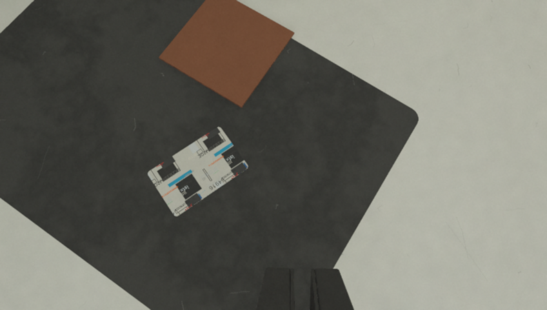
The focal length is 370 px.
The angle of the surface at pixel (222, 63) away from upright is 90°.
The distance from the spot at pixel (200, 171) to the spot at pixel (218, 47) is 14 centimeters.
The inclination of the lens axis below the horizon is 73°.
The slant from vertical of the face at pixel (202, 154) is 90°.
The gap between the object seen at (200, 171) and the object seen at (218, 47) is 3 centimeters.
